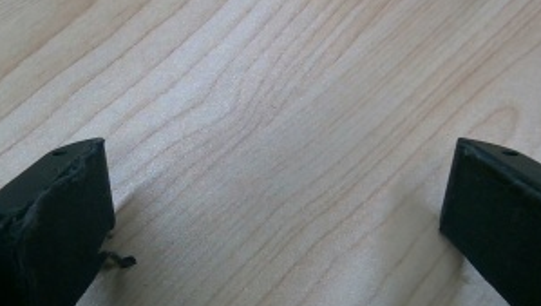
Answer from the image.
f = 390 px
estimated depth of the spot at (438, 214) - 10.2 centimetres.
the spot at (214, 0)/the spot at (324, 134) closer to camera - The spot at (324, 134).
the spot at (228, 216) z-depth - 9.8 centimetres.
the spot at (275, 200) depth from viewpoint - 10.1 centimetres.
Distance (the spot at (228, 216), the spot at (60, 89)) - 6.3 centimetres.
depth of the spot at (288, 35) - 12.5 centimetres.
